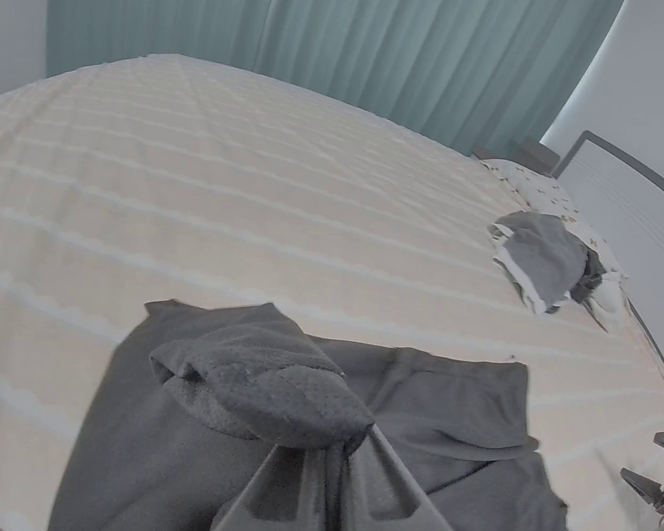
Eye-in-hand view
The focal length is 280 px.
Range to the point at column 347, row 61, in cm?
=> 124.5 centimeters
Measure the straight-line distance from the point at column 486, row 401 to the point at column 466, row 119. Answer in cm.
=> 163.3 centimeters
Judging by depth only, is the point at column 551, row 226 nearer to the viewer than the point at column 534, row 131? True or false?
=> true
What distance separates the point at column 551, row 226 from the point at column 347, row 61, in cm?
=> 130.0 centimeters
